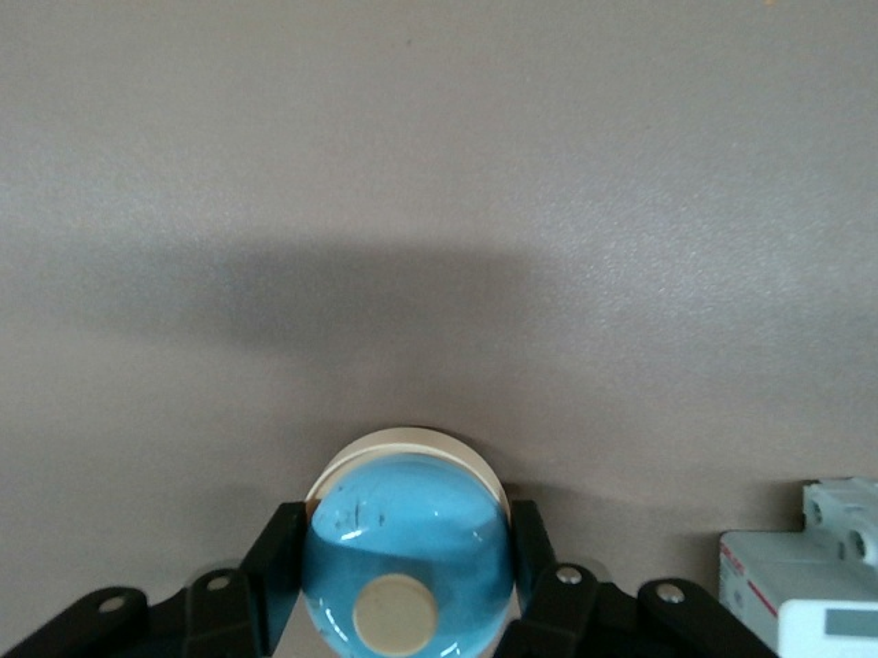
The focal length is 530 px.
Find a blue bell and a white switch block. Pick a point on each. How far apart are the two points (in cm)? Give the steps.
Blue bell: pixel (412, 529), depth ≈ 12.9 cm
White switch block: pixel (808, 570), depth ≈ 14.1 cm
Gap across the image ≈ 10.7 cm
Depth gap = 14.1 - 12.9 = 1.2 cm
Straight-line distance = √(gap across the image² + depth gap²) = √(10.7² + 1.2²) = 10.8 cm
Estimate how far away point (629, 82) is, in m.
0.150
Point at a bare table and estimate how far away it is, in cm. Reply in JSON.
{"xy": [439, 165], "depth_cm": 15.7}
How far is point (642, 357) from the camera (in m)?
0.157
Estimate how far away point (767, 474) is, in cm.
15.7
